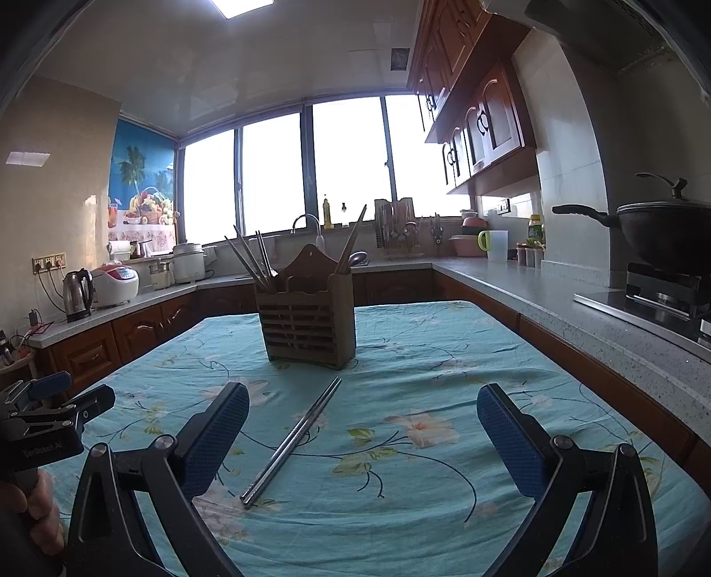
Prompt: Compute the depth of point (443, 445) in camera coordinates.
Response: 21.3 cm.

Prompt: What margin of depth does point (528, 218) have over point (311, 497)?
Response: 105.5 cm.

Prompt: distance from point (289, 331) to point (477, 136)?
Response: 133.0 cm.

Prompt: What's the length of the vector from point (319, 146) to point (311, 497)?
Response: 235.1 cm.

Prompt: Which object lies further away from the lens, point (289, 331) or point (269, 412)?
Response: Point (289, 331).

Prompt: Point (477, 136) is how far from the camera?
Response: 110.7 cm.

